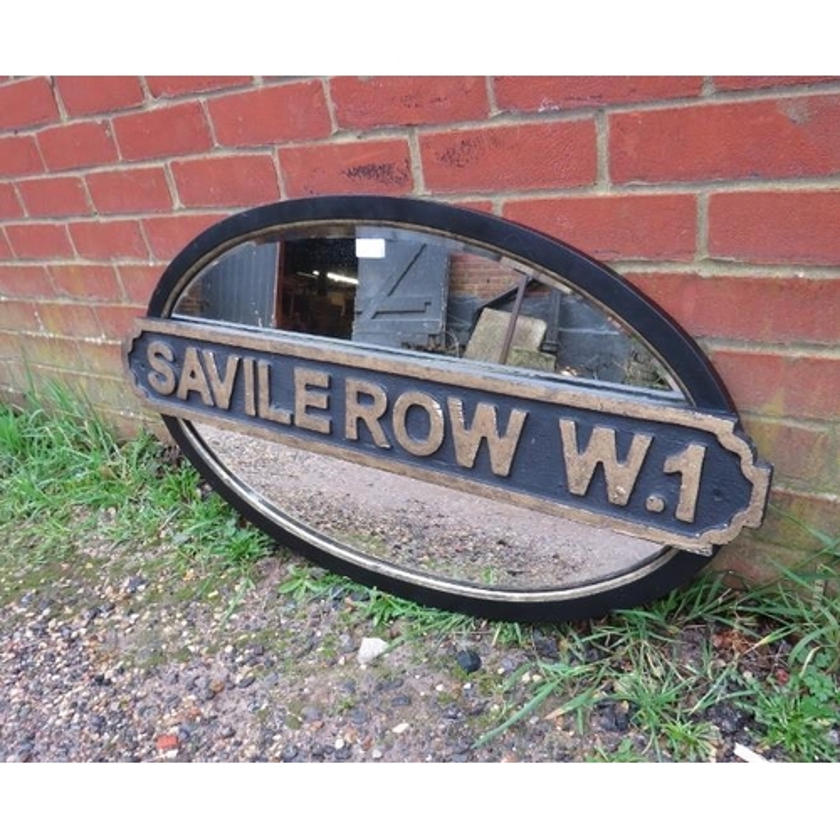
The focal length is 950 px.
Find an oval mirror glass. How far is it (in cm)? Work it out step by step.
Pixel: (417, 404)
Endpoints: (165, 278), (704, 555)
Size in the image = sqrt((704 - 165)^2 + (555 - 278)^2) = 606 px
Physical size ≈ 64.6 cm
Depth = focal length * physical size / size in the image = 950 * 64.6 / 606 = 101.3 cm
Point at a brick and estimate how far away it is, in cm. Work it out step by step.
Pixel: (588, 91)
Endpoints: (496, 94), (701, 86)
Size in the image = sqrt((701 - 496)^2 + (94 - 86)^2) = 205 px
Physical size ≈ 18.8 cm
Depth = focal length * physical size / size in the image = 950 * 18.8 / 205 = 87.1 cm
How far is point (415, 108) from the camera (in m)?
0.944
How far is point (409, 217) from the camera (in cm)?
93.7
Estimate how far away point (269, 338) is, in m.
1.069
